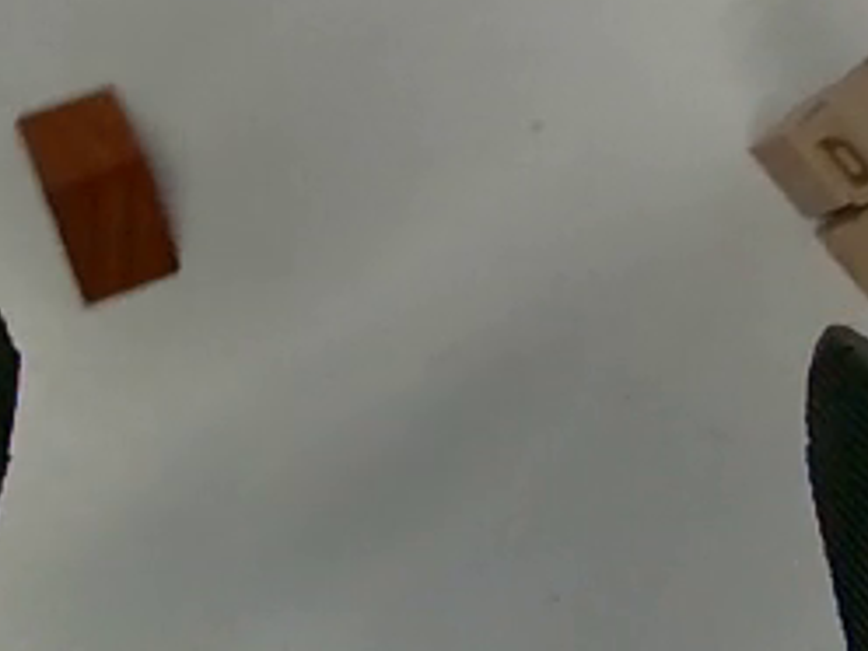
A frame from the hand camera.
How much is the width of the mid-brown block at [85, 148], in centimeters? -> 2.8
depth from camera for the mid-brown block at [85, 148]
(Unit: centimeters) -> 37.9
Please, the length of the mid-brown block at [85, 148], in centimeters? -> 5.5
